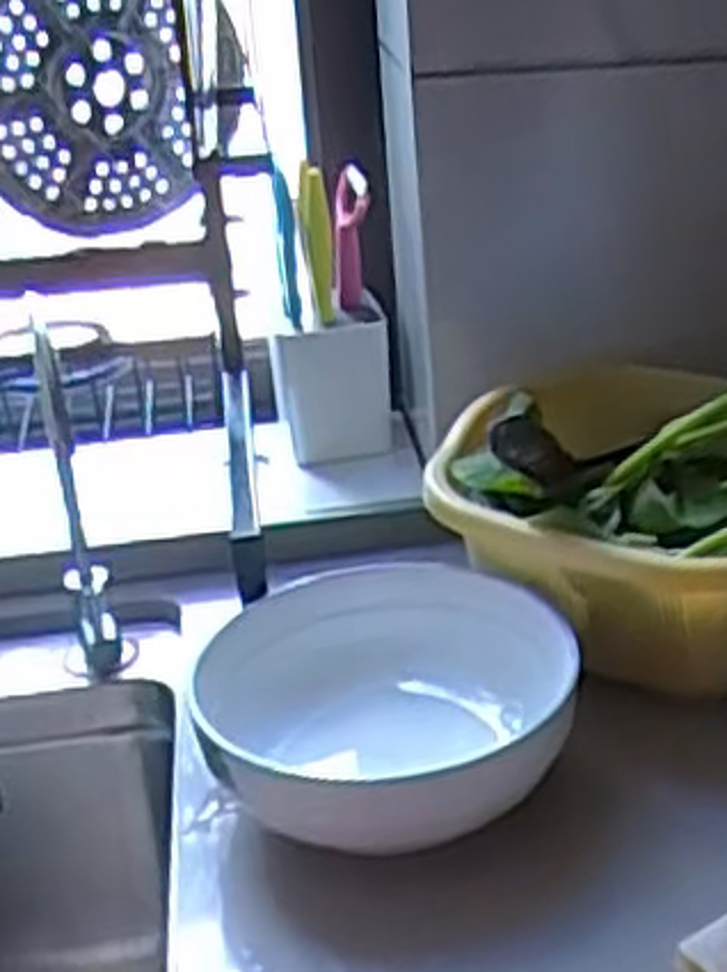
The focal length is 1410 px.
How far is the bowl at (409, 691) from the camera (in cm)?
69.6
